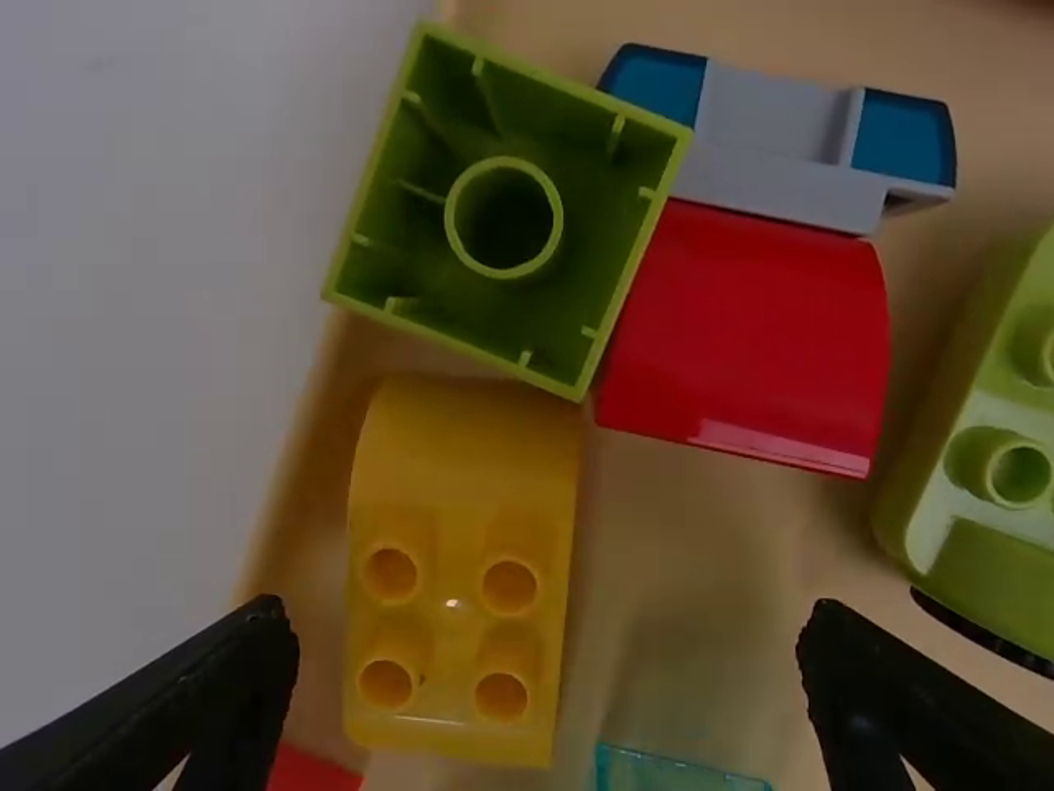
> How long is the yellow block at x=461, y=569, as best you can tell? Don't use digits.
Six centimetres
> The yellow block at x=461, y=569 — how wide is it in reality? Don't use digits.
Three centimetres
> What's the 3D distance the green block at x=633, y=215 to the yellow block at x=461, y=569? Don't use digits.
Five centimetres
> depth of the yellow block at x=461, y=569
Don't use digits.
Nine centimetres
